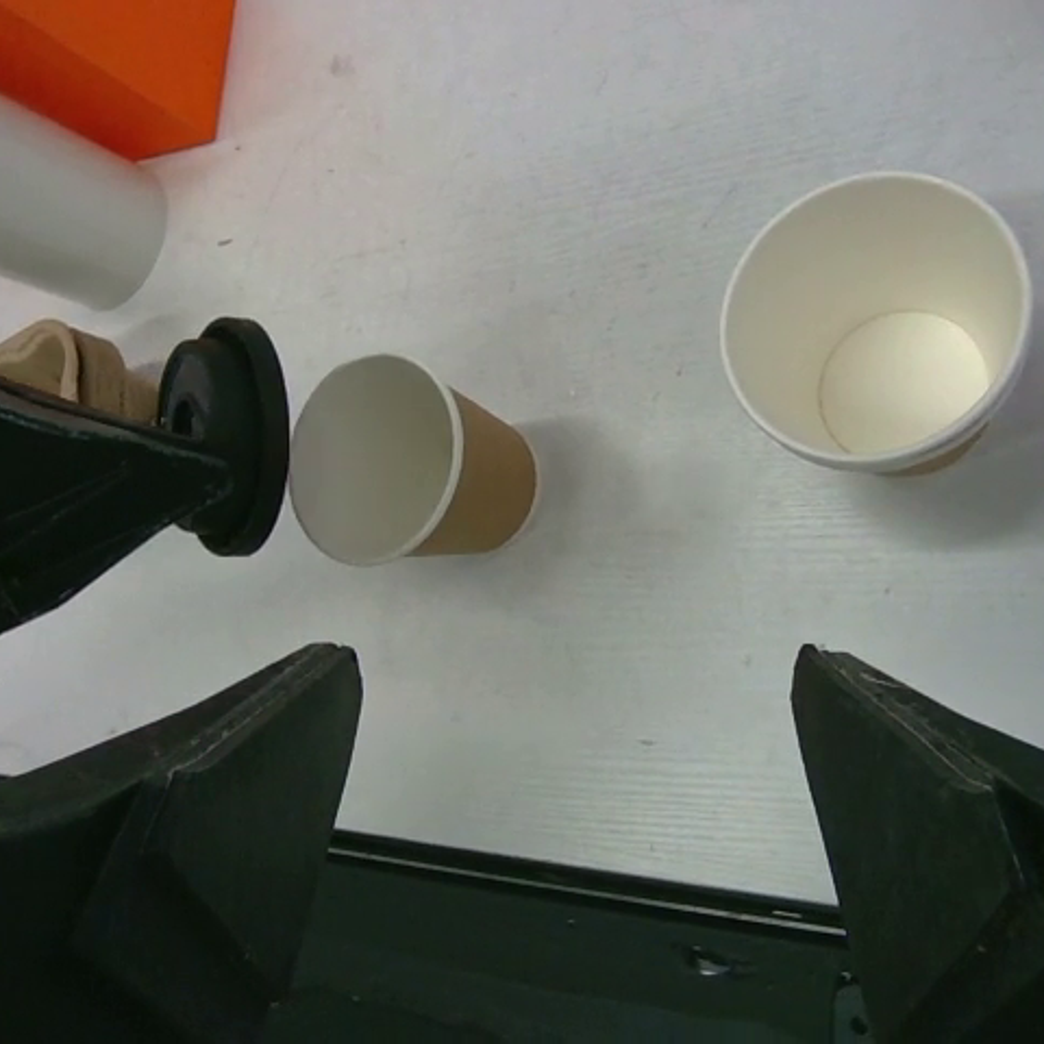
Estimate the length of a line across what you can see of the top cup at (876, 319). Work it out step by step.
True span ≈ 8.7 cm
Edges: (876, 175), (876, 470)
Apparent span = 470 − 175 = 295 px
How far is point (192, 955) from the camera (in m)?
0.089
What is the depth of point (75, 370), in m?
0.477
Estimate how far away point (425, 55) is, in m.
0.481
